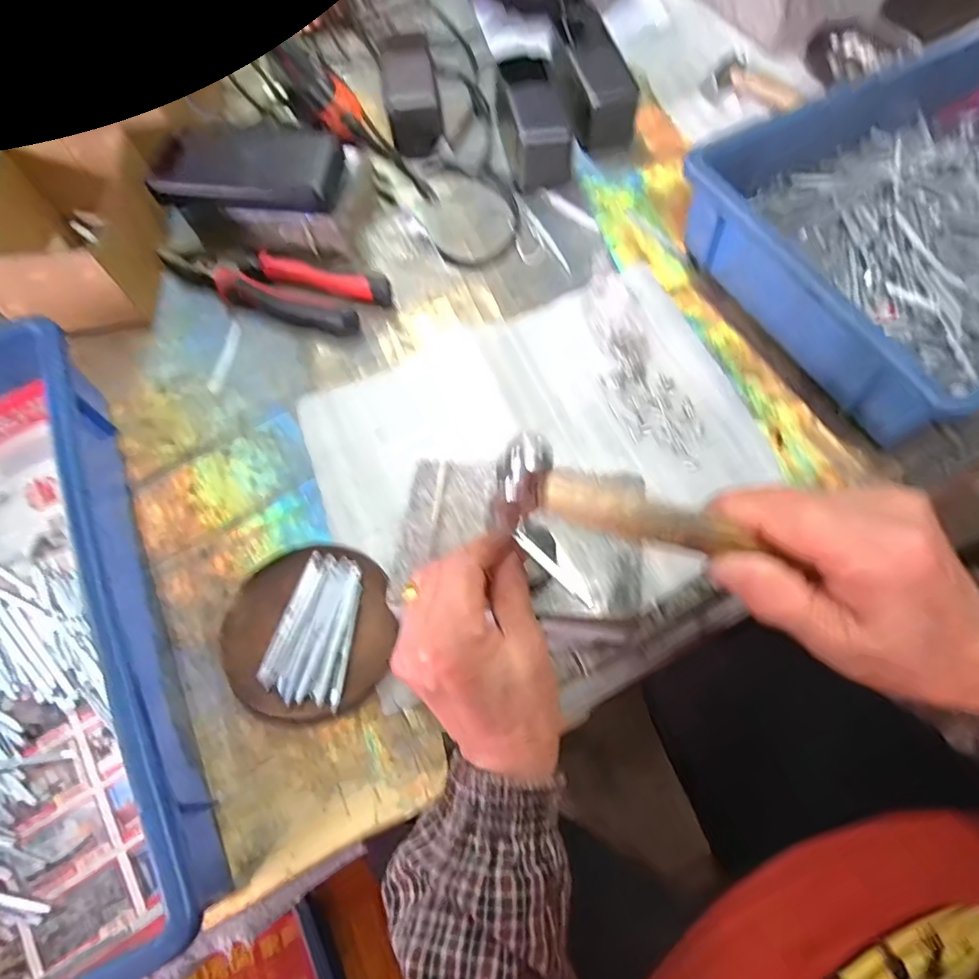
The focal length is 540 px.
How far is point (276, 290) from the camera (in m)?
0.468
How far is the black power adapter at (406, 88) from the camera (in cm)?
55.2
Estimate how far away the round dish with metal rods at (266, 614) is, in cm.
36.6
